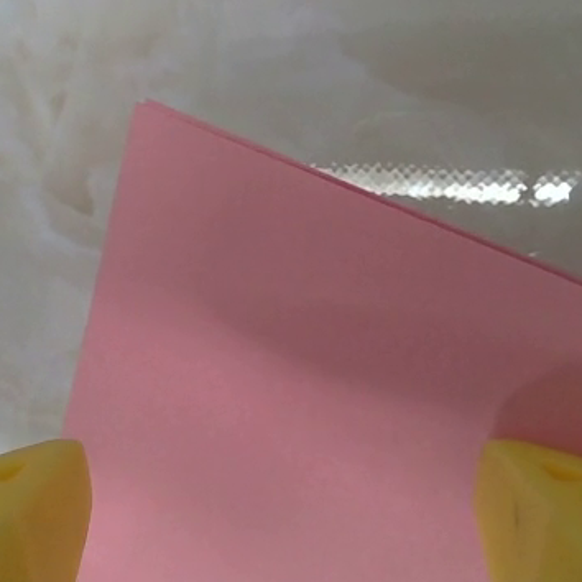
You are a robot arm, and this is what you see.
### by how far is the paper at [306, 355] above or below the gripper axis in the wrist cam image
up 0.2 inches

### How far in front of the end effector tip, along its axis, is the paper at [306, 355]?
approximately 0.8 inches

